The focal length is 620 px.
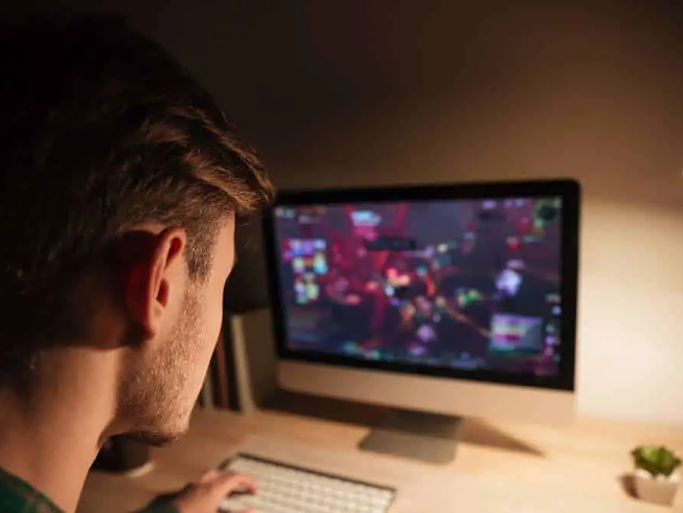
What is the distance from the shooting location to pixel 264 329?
1555mm

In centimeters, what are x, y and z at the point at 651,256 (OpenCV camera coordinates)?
(63, 0, 127)

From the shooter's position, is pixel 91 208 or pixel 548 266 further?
pixel 548 266

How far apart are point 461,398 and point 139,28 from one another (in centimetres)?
134

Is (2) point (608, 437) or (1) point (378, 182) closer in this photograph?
(2) point (608, 437)

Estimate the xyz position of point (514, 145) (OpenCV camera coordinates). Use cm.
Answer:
(37, -24, 134)

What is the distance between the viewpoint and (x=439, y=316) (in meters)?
1.21

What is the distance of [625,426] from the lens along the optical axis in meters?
1.33

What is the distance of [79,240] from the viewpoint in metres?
0.56

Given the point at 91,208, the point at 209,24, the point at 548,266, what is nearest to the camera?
the point at 91,208

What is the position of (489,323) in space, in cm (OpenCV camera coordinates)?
(28, 13, 117)

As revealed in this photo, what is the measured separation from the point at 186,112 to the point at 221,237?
0.54ft

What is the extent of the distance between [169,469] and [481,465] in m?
0.61

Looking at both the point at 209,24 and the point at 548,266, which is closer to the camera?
the point at 548,266

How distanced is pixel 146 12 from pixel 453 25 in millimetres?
900

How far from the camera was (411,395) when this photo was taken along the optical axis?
4.16 feet

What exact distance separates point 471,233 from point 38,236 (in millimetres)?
785

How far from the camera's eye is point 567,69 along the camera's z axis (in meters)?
1.26

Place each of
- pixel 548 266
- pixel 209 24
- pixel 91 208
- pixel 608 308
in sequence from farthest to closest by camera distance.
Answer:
pixel 209 24
pixel 608 308
pixel 548 266
pixel 91 208

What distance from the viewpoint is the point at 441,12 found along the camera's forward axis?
1.34 meters

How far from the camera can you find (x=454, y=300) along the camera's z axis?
46.9 inches

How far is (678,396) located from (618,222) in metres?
0.38

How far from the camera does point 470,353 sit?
1201 millimetres
